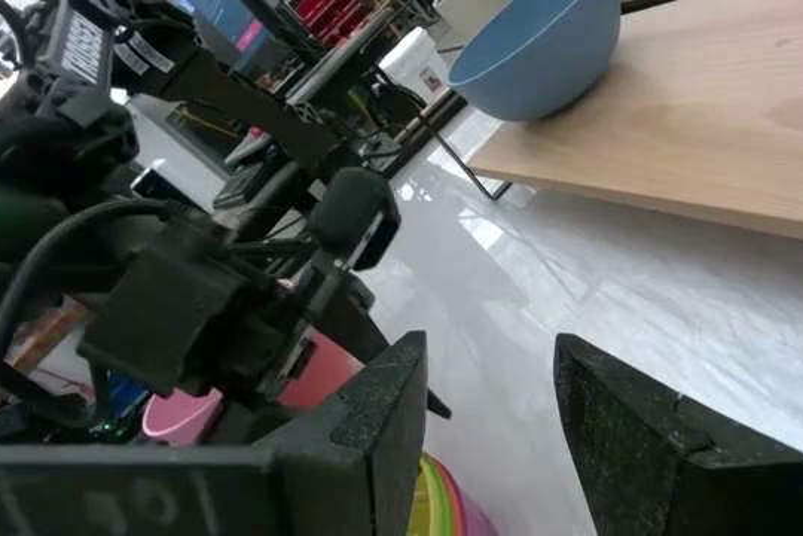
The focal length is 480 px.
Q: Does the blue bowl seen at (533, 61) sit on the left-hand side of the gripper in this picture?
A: no
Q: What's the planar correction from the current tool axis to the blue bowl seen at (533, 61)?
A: It's 4.8 centimeters right and 7.4 centimeters up in the gripper's frame.
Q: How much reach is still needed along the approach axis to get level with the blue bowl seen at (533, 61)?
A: 26.5 centimeters along the approach axis.
